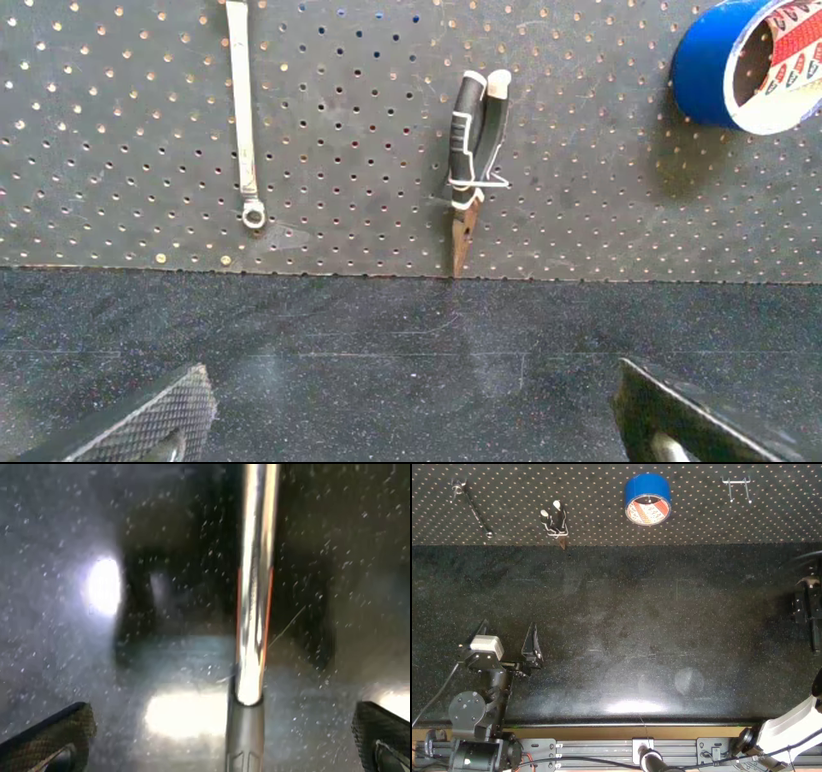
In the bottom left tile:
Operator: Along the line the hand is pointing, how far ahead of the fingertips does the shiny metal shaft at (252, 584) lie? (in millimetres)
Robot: ~7 millimetres
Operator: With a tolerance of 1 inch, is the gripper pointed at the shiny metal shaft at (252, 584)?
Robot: no
